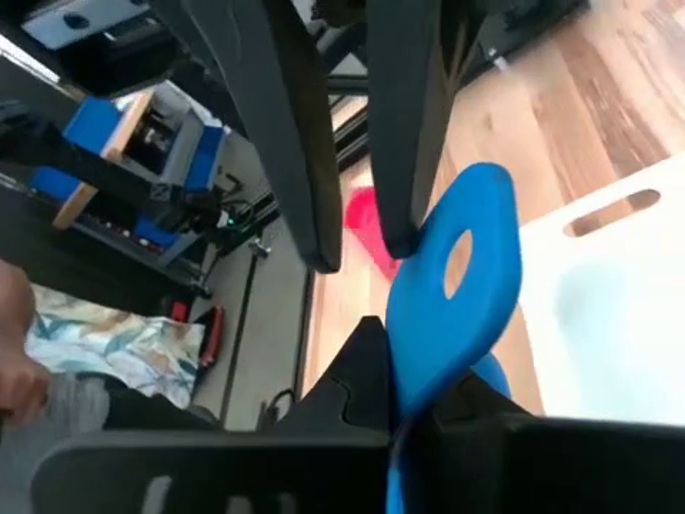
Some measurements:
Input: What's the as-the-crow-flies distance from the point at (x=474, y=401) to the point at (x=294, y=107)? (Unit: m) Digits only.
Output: 0.056
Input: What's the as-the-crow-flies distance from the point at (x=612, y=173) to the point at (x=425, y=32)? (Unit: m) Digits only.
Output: 0.371
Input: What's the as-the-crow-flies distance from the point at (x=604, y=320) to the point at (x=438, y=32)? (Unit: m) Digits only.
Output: 0.309
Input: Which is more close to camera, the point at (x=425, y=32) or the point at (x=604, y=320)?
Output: point at (x=425, y=32)
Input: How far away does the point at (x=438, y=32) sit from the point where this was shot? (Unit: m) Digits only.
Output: 0.076
